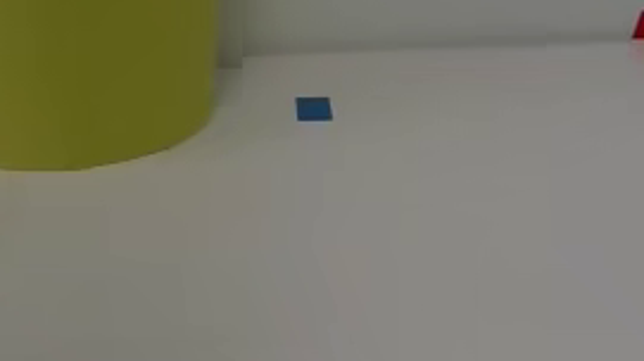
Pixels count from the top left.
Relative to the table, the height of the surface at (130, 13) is 7 cm.
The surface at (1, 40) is 7 cm above the table.
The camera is 18 cm above the table.
